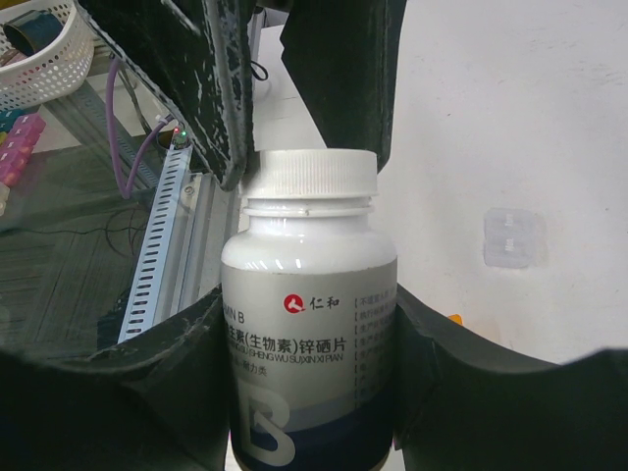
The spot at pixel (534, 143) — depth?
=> 17.5 inches
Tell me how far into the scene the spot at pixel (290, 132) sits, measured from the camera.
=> 20.9 inches
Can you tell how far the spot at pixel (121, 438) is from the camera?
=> 2.3 inches
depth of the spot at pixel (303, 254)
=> 3.7 inches
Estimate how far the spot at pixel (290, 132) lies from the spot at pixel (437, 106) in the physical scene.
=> 7.9 inches
